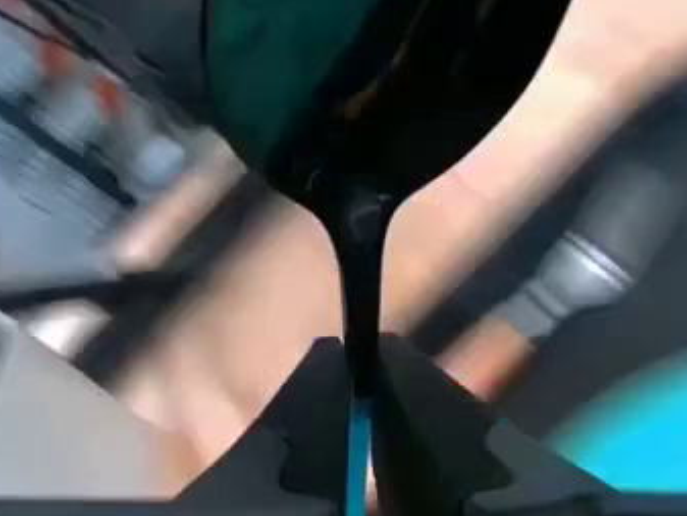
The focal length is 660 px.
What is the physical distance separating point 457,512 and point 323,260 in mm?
380

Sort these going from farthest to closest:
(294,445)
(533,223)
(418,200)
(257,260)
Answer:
1. (257,260)
2. (418,200)
3. (533,223)
4. (294,445)

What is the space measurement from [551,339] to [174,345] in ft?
0.96

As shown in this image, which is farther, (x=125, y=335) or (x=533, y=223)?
(x=125, y=335)

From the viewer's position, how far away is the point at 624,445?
0.836ft

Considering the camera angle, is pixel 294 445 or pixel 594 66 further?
pixel 594 66

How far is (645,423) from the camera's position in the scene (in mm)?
255

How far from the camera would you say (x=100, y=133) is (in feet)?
8.24

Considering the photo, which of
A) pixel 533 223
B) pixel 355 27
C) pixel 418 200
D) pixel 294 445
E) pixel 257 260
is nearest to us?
pixel 294 445

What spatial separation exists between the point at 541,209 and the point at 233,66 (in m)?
0.26

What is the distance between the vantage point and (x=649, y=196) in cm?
31.2

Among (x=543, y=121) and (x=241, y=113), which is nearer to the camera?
(x=241, y=113)

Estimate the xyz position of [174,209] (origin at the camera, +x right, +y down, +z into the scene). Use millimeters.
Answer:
(-158, -46, 603)

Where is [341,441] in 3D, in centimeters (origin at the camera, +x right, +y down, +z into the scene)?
(0.0, 1.9, 7.0)

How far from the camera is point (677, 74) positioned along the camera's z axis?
0.33m

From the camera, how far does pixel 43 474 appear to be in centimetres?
34.9

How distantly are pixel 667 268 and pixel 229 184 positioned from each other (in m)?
0.35

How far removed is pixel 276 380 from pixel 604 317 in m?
0.19

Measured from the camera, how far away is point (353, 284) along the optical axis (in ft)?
0.32

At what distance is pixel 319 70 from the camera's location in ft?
0.30

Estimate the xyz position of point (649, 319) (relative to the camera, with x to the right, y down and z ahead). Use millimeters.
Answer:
(124, 25, 282)

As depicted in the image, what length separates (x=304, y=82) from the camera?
92 millimetres

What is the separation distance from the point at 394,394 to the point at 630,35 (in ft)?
1.17
